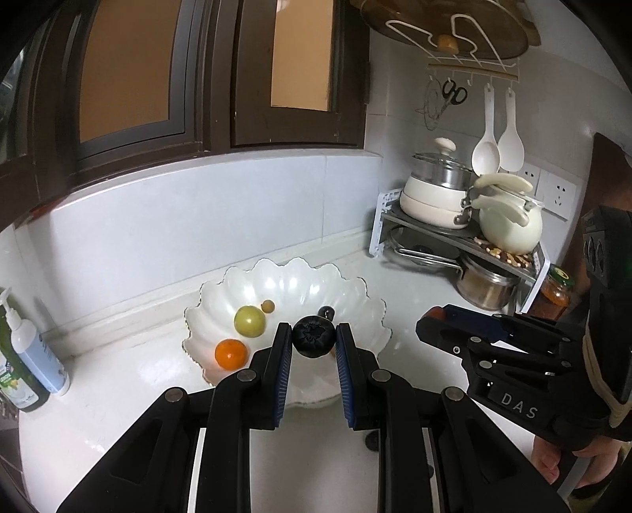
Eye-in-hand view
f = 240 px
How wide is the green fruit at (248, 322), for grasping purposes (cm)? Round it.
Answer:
I'd put it at 5 cm.
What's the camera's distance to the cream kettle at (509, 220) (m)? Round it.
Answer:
About 0.34 m.
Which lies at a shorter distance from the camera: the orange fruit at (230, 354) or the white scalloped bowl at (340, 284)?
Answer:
The orange fruit, it seems.
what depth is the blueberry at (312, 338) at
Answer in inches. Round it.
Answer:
5 in from the camera.
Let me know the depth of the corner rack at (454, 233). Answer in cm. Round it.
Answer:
43 cm or so.
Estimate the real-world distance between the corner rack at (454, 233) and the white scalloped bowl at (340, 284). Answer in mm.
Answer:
Around 259 mm.
